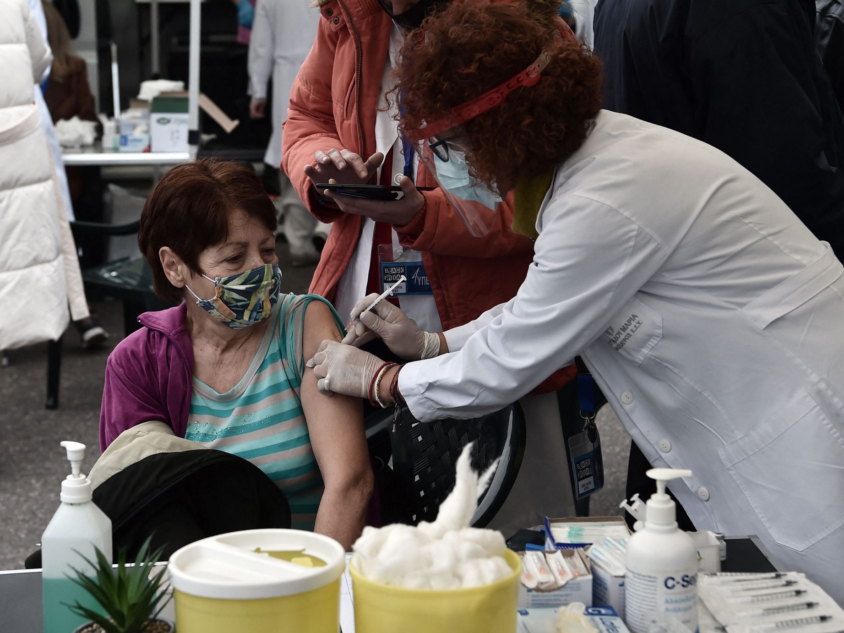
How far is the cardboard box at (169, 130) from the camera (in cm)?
510.5
